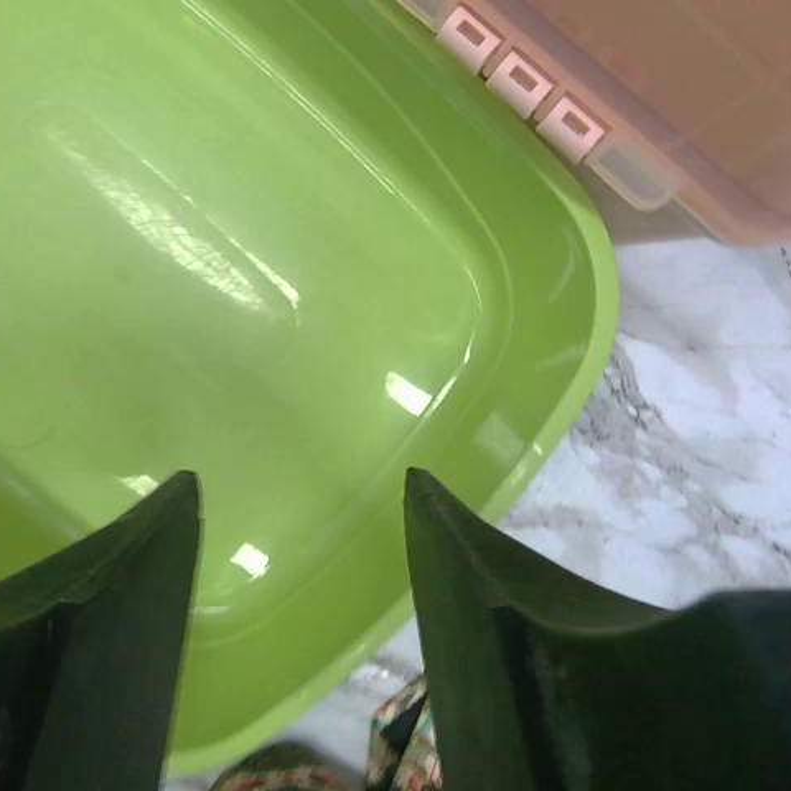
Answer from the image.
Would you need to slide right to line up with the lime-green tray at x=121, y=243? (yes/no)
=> no
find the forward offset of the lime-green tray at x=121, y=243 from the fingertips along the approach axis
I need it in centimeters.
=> That'd be 16.6 cm.
